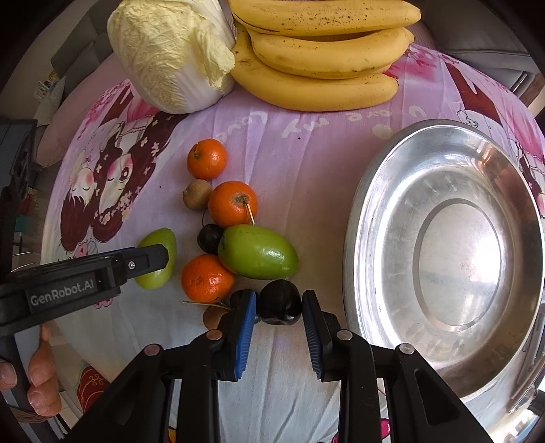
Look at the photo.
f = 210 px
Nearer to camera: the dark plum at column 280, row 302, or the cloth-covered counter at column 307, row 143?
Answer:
dark plum
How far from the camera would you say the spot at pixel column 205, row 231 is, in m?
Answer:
0.154
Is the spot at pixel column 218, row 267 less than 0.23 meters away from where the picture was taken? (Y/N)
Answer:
Y
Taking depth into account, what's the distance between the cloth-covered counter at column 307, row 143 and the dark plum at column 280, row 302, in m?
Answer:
0.131
